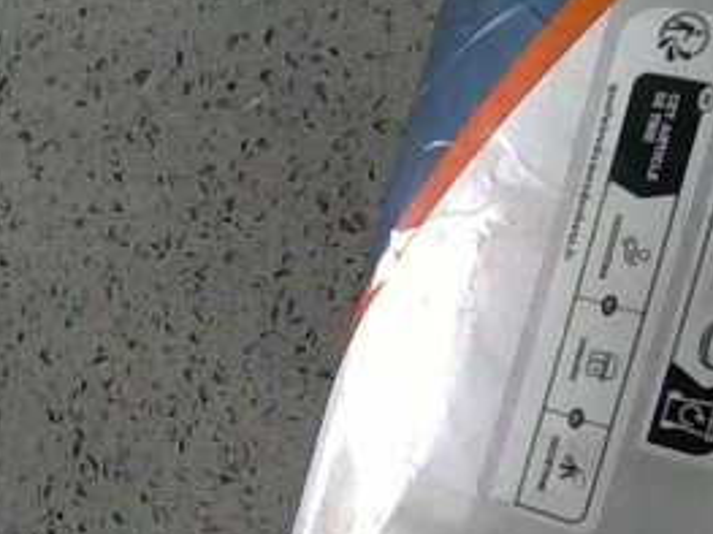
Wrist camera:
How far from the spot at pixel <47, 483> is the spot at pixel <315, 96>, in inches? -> 3.3 inches.
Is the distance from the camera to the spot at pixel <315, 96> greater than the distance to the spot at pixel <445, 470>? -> Yes.
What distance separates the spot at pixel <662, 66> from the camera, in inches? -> 3.6 inches.
